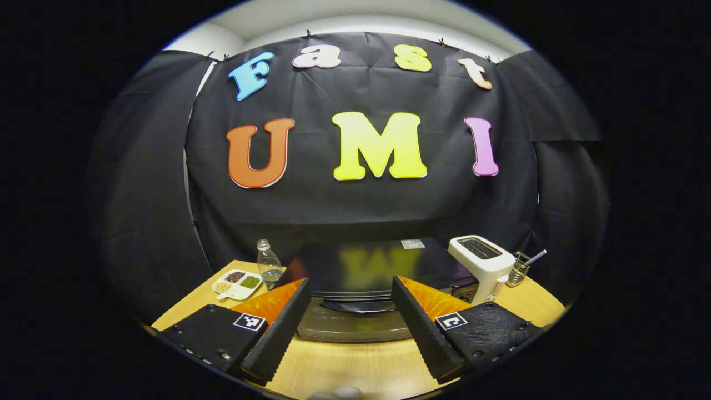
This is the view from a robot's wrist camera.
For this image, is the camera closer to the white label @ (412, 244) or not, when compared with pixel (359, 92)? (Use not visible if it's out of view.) yes
